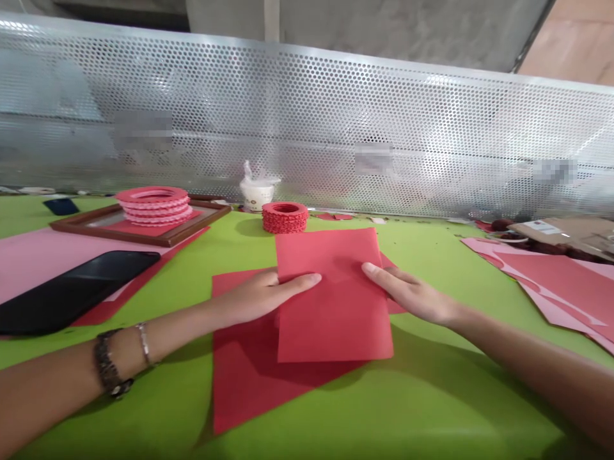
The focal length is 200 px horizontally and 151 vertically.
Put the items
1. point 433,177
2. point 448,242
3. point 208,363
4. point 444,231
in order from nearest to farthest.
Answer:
point 208,363
point 448,242
point 444,231
point 433,177

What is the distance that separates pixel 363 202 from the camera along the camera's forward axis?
72.3cm

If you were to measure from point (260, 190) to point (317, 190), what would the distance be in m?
0.205

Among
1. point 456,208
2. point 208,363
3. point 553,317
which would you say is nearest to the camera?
point 208,363

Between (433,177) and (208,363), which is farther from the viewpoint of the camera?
(433,177)

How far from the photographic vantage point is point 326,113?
1.740 ft

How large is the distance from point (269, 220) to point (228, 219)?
13.1 cm

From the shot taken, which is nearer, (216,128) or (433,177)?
(216,128)

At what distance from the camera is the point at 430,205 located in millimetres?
714

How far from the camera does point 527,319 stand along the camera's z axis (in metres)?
0.255

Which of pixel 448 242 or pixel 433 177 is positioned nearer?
pixel 448 242

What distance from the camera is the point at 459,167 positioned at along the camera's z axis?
0.622 metres

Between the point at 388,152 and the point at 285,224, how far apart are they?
1.439 feet

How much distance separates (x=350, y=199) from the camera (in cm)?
72.1

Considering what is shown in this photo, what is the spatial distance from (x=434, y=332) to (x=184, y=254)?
1.342 ft

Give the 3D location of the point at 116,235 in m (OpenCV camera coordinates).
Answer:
(-0.357, 0.013, 0.416)

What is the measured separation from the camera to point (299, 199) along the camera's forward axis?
0.734 meters

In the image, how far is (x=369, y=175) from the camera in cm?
65.4

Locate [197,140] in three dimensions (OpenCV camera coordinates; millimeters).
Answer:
(-318, -351, 626)

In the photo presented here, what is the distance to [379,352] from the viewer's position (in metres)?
0.170

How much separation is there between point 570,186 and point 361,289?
1.054 m

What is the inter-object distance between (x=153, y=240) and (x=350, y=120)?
596 mm

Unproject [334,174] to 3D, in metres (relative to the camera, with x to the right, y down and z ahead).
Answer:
(0.094, -0.242, 0.656)
